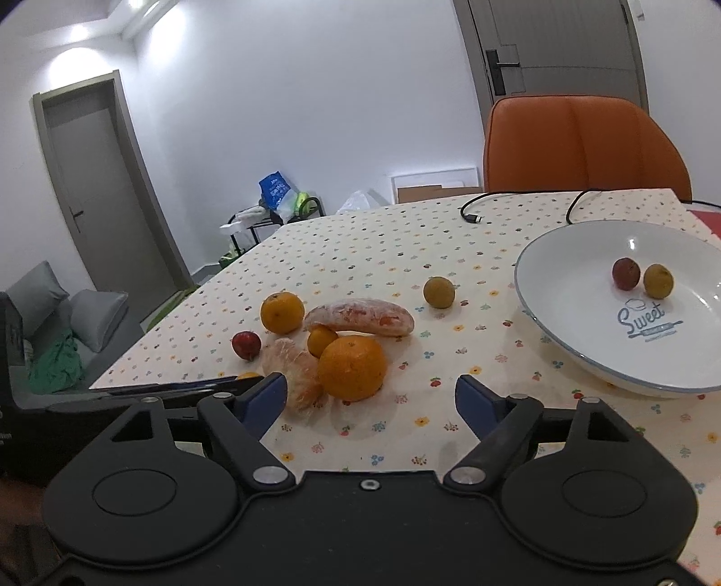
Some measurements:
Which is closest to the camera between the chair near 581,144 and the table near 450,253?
table

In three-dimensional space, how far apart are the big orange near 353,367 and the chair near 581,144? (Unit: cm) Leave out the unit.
65.5

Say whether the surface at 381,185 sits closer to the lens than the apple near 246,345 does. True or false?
False

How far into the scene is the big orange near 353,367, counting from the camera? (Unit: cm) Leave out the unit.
19.4

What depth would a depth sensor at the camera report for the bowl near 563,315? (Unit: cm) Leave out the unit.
21.0

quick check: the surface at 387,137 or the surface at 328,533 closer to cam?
surface at 328,533

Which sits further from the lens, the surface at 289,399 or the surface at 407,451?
surface at 289,399

